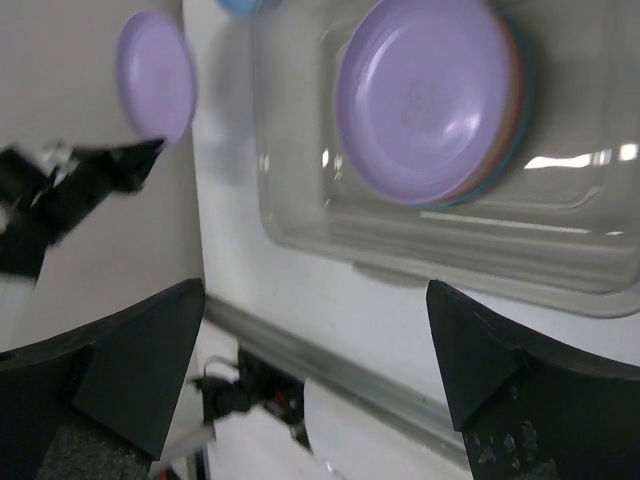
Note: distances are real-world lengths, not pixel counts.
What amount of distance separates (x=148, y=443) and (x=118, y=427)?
19 millimetres

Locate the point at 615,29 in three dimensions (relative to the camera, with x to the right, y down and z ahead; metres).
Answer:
(0.219, -0.159, 0.297)

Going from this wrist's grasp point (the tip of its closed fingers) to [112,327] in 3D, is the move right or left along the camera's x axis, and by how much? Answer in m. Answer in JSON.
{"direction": "left", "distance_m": 0.046}

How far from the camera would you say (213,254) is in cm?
82.8

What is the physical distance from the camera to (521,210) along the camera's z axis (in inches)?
14.43

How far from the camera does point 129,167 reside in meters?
0.56

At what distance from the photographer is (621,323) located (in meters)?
0.32

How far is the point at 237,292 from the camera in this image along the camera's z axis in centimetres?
77.8

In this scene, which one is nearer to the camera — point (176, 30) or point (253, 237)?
point (176, 30)

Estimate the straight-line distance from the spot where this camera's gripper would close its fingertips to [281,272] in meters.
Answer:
0.52

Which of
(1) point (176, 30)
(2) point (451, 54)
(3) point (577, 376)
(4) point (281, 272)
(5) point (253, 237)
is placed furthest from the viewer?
(5) point (253, 237)

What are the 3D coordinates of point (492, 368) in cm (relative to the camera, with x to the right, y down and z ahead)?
(3.8, 3.0, 8.9)

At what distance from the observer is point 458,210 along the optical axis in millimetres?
413

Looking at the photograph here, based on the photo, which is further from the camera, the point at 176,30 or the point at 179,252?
the point at 179,252

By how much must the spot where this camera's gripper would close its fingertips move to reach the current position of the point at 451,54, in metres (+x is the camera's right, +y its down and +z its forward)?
(0.114, -0.180, 0.194)

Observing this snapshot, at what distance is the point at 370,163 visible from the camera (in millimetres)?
431

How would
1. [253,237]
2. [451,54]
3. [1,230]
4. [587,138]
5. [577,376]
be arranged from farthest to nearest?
[253,237] > [1,230] > [451,54] > [587,138] > [577,376]

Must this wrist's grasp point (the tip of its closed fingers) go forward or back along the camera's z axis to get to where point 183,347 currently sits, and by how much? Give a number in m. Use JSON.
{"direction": "back", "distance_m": 0.021}

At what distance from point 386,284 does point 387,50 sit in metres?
0.27

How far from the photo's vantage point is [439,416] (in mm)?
474

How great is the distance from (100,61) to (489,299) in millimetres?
788

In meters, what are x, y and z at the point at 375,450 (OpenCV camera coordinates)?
(0.066, 0.303, 0.553)

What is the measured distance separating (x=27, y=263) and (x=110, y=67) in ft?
1.49

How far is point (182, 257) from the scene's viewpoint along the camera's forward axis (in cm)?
88.8

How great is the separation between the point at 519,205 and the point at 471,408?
1.017ft

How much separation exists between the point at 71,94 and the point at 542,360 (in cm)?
86.3

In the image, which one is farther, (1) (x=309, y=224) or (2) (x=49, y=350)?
(1) (x=309, y=224)
